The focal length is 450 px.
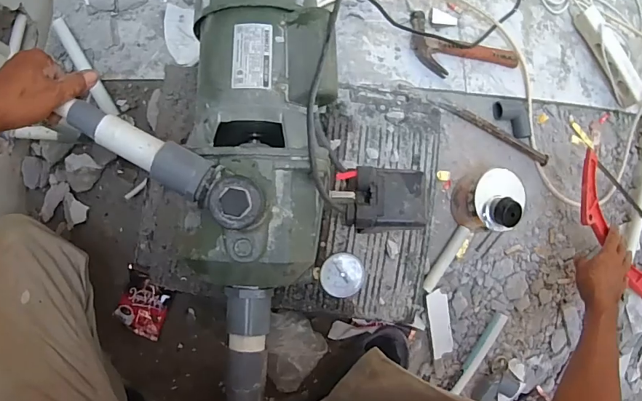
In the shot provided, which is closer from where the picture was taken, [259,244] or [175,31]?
[259,244]

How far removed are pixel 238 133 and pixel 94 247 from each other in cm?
36.9

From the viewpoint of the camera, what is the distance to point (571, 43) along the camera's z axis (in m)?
0.770

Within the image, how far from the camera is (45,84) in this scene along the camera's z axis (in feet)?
1.163

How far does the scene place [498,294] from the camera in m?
0.734

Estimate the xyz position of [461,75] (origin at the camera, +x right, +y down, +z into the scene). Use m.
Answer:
(0.256, -0.209, 0.743)

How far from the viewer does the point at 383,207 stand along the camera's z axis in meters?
0.458

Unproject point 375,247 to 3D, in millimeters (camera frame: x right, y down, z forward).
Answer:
(78, 66, 629)

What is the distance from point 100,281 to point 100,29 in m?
0.452

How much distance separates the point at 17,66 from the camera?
1.121 feet

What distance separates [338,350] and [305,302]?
15.3cm

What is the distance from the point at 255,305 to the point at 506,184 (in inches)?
16.95

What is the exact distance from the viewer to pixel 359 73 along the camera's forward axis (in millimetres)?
732

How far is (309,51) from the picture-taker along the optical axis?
466 mm

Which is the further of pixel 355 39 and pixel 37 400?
pixel 355 39

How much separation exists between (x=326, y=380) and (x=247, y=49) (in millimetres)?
537

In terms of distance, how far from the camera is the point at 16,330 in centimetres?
41.8

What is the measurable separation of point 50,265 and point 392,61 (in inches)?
24.22

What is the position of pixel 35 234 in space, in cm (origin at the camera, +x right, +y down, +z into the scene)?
(-35.6, 5.1, 48.2)

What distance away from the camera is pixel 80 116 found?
0.389 metres
